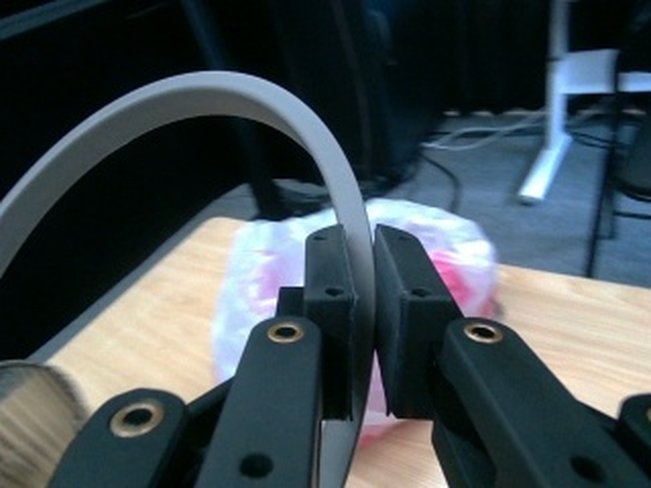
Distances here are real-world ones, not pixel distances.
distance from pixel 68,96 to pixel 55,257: 0.5 meters
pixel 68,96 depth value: 1.3 meters
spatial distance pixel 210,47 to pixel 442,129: 1.3 meters
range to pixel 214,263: 0.7 meters
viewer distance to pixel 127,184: 1.5 meters
